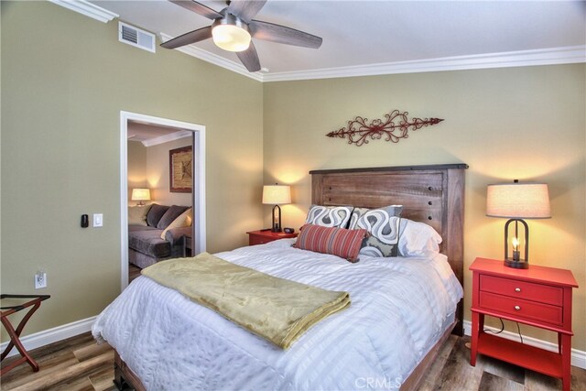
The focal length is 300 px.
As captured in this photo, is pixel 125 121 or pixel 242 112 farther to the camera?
pixel 242 112

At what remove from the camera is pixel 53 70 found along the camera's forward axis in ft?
7.93

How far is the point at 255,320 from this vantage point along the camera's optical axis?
1238mm

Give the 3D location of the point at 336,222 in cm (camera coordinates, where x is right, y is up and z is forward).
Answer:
(40, -26, 276)

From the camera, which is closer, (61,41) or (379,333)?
(379,333)

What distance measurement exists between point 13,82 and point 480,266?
382cm

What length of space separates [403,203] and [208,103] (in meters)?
2.45

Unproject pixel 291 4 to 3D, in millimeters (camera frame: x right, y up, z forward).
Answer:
(-10, 1435, 2223)

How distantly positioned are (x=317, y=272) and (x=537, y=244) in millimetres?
1909

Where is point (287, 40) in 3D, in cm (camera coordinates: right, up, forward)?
(-4, 114, 218)

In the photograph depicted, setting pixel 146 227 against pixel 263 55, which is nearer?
pixel 263 55

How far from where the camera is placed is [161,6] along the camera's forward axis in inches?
95.7

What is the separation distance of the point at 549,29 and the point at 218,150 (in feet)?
10.5

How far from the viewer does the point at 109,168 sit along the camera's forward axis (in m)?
2.73

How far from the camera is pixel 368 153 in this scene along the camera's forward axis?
3271 mm

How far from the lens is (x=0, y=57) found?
7.17 feet

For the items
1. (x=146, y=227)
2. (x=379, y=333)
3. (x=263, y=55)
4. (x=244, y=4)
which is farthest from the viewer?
(x=146, y=227)

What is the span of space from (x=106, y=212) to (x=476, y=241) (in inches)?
133

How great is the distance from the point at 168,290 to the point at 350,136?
249cm

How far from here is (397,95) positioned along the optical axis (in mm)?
3090

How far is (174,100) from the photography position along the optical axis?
3.16m

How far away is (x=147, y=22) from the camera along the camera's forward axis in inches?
107

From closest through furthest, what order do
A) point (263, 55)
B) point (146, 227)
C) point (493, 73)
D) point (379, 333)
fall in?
point (379, 333) < point (493, 73) < point (263, 55) < point (146, 227)
